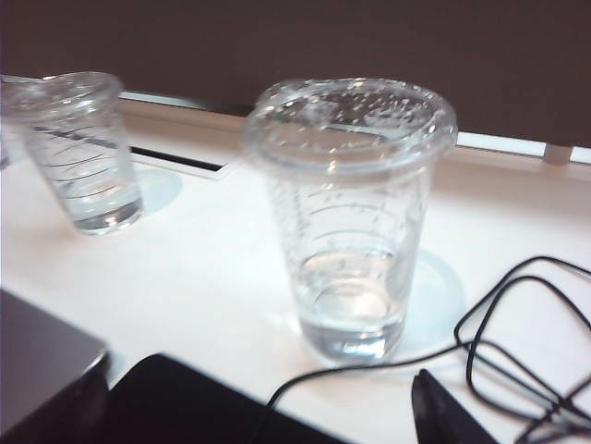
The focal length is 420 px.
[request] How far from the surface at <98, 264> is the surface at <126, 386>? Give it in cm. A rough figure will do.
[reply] approx. 14 cm
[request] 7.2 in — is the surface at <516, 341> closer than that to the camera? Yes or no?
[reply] no
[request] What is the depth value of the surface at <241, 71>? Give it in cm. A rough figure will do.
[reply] approx. 54 cm
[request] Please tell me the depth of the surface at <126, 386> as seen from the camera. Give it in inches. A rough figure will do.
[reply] approx. 10 in
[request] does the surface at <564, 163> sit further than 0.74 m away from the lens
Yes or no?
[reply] no
